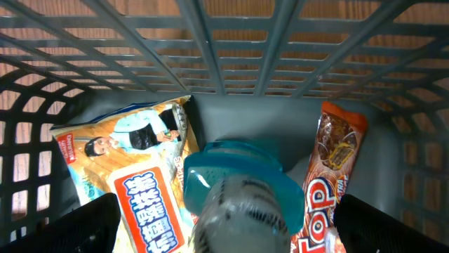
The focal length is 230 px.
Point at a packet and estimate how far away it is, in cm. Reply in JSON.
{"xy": [344, 125], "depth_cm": 22.3}
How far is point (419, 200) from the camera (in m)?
0.200
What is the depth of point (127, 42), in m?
0.120
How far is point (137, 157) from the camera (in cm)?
20.7
